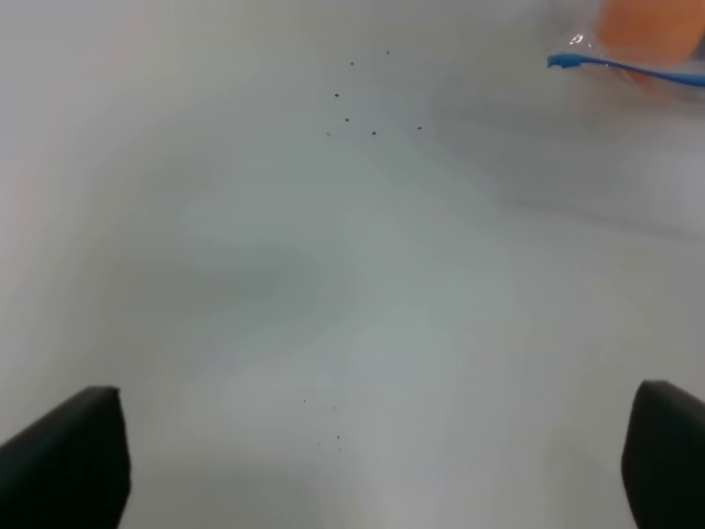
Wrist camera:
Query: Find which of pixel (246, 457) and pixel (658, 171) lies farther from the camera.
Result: Pixel (658, 171) is farther.
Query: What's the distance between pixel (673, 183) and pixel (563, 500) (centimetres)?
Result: They're about 20.2 centimetres apart.
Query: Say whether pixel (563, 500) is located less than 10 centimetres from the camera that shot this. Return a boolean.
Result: false
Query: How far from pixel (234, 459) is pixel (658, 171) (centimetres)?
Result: Around 28.7 centimetres.
